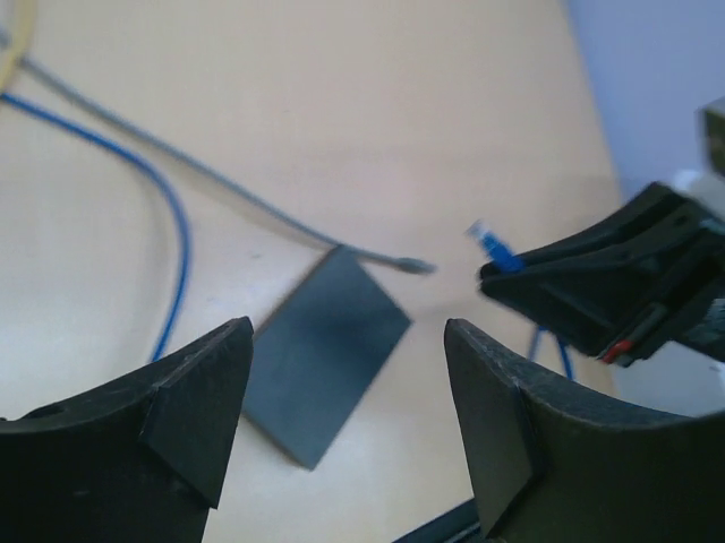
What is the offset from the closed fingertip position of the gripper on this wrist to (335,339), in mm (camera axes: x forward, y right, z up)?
(221, -19, -36)

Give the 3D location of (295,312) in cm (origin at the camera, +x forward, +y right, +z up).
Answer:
(35.5, -5.6, -2.8)

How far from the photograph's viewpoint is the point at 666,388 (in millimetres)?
693

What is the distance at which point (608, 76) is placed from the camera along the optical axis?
75.6cm

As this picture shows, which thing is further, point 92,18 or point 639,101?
point 639,101

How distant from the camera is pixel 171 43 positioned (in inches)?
14.86

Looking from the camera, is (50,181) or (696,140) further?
(696,140)

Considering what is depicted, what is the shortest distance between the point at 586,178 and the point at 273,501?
671mm

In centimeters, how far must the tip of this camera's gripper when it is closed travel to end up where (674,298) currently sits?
20.2

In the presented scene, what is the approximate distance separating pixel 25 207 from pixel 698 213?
16.00 inches

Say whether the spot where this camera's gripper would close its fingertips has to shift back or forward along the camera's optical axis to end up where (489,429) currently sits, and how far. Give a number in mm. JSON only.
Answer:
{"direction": "back", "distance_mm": 53}

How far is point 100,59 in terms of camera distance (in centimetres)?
34.1

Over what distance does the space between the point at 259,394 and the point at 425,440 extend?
7.10 inches

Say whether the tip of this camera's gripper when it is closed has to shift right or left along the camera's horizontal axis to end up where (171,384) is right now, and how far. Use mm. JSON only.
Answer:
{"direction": "left", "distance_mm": 34}

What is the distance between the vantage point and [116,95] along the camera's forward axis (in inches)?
13.34

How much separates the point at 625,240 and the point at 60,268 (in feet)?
1.176

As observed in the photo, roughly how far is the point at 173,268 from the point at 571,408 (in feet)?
1.037

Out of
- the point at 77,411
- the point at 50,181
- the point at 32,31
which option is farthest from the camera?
the point at 32,31

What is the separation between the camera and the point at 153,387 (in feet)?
0.287

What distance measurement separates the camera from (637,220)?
257 mm

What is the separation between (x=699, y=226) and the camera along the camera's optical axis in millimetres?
228

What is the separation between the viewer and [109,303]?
0.992ft

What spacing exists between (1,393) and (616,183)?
0.857 m

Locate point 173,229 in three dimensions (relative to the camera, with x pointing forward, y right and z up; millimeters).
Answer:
(338, -147, 37)

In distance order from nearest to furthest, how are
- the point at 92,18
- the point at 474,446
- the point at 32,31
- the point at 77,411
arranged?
1. the point at 77,411
2. the point at 474,446
3. the point at 32,31
4. the point at 92,18

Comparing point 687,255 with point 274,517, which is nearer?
point 687,255

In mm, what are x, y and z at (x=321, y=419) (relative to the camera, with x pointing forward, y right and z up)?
(346, -35, -110)
